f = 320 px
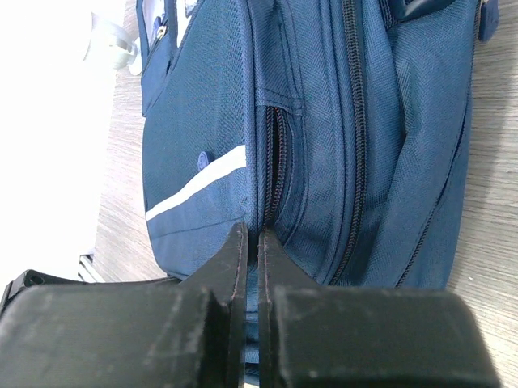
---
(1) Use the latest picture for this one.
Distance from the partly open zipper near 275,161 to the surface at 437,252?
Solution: About 115 millimetres.
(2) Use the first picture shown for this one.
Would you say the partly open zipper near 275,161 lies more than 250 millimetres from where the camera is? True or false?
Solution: false
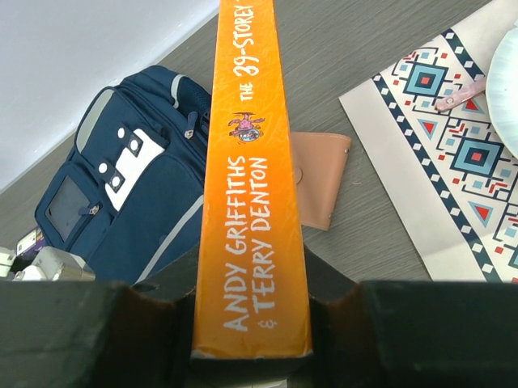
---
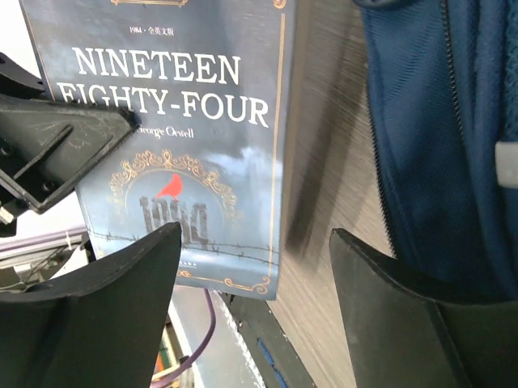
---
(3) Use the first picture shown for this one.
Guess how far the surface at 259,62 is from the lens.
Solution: 139 millimetres or so.
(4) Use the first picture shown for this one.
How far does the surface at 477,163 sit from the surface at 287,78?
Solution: Estimated: 137 millimetres.
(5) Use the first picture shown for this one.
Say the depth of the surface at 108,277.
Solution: Close to 601 millimetres.
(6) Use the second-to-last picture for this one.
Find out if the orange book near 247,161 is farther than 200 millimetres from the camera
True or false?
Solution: false
